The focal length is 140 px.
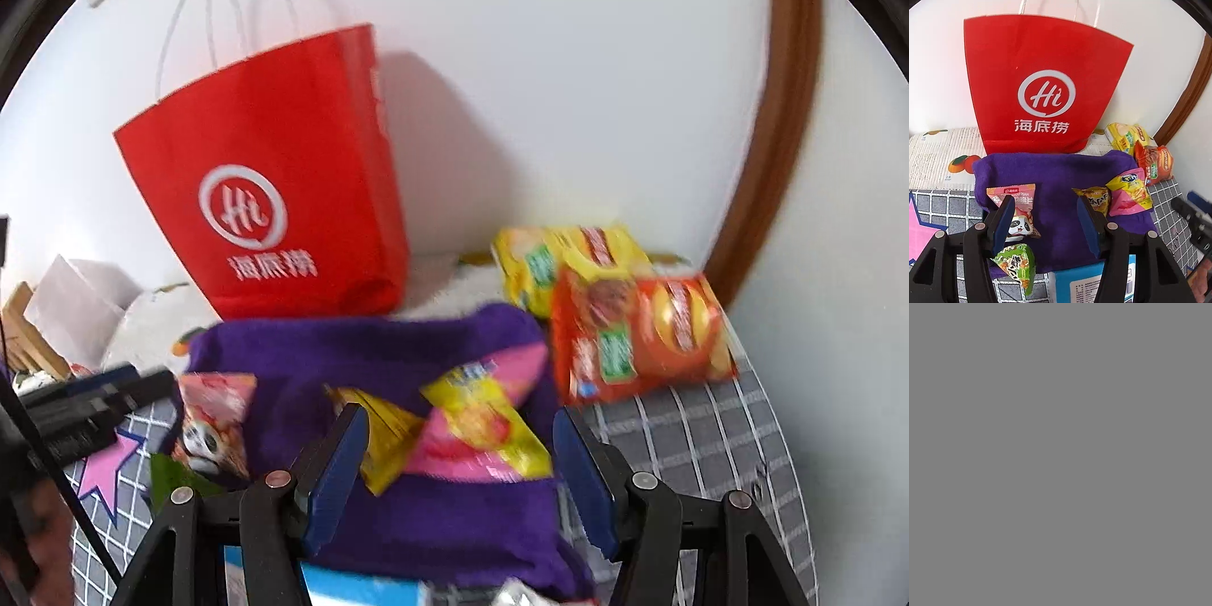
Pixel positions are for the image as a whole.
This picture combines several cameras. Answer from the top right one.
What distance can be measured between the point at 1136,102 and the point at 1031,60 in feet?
1.27

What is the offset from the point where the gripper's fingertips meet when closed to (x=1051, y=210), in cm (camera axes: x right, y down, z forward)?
(-0.2, 6.3, 11.7)

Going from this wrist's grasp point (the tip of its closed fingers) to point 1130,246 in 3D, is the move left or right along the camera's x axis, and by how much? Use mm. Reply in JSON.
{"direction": "right", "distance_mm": 55}

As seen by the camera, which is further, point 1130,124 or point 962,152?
point 1130,124

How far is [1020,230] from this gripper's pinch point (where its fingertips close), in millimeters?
91

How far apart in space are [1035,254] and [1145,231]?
23.1 cm

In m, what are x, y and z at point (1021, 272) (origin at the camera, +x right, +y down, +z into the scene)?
(-0.040, 0.135, 0.113)

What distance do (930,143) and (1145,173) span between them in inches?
21.95

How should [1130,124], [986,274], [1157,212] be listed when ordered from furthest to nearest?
[1130,124] > [1157,212] > [986,274]

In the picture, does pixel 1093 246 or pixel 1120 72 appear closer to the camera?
pixel 1093 246

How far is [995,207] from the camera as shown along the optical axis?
0.20 metres

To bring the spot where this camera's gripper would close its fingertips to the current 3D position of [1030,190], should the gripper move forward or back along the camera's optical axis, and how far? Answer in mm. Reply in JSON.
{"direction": "forward", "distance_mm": 96}

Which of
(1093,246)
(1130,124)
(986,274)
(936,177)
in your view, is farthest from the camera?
(1130,124)

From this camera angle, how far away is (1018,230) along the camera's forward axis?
6.74 inches

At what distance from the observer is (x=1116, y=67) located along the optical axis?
17.7 cm

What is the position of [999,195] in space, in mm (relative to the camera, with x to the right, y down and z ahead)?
(-90, 64, 190)

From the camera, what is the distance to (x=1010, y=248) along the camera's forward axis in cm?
13.2

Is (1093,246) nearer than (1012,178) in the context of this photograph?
Yes

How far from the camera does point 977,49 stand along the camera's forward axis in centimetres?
11.6

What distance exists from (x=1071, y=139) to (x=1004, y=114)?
14.1cm

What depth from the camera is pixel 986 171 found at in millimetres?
226

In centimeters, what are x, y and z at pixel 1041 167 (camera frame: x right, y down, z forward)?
(-3.7, 3.1, 27.8)

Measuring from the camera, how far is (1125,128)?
1.246ft

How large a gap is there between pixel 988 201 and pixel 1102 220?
18.2 cm

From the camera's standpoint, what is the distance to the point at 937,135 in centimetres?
27.8

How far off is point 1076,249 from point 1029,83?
27.3 cm

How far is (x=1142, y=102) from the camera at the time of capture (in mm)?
410
